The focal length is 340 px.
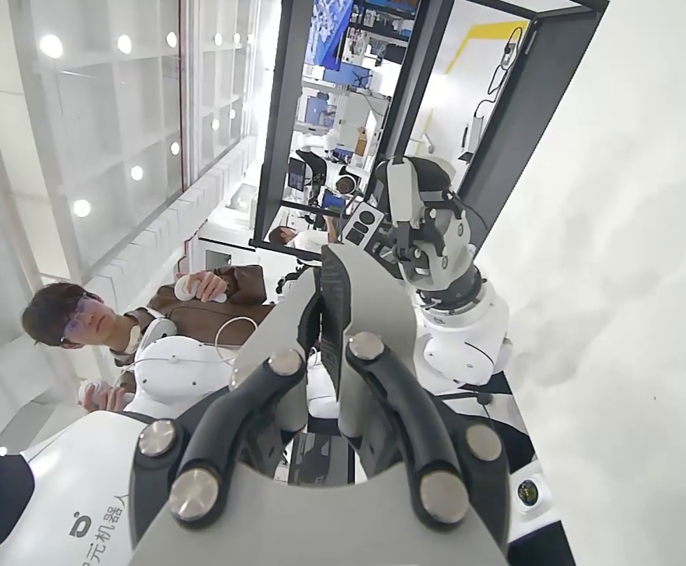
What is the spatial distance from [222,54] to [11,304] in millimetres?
3898

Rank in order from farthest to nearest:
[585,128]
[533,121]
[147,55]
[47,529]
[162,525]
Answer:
[147,55]
[533,121]
[585,128]
[47,529]
[162,525]

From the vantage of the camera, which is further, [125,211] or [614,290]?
[125,211]

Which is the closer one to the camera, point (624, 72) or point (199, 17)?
point (624, 72)

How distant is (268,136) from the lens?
2.536 ft

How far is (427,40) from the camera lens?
684mm

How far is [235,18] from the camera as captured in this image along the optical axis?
4.077 meters

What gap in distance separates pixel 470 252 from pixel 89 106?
402.1 centimetres

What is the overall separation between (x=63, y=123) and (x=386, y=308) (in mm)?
3893

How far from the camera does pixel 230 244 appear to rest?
15.123ft

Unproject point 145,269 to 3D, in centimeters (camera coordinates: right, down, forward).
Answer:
(-232.9, -14.4, 394.6)

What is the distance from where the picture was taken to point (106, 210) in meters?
3.576

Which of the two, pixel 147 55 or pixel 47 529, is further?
pixel 147 55

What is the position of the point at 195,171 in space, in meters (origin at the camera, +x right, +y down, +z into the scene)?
(-2.083, -1.562, 4.593)

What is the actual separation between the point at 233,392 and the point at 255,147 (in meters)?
5.595

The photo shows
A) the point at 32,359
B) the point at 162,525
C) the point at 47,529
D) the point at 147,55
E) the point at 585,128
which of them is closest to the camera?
the point at 162,525

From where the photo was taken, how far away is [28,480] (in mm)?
353

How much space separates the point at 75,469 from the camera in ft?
1.211

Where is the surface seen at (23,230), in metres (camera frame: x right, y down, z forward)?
(-2.785, -0.432, 2.756)

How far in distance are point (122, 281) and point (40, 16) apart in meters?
2.523

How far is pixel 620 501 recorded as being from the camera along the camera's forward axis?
0.964ft

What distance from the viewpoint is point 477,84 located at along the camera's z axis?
1665 mm

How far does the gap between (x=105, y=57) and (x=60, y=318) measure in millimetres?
3378
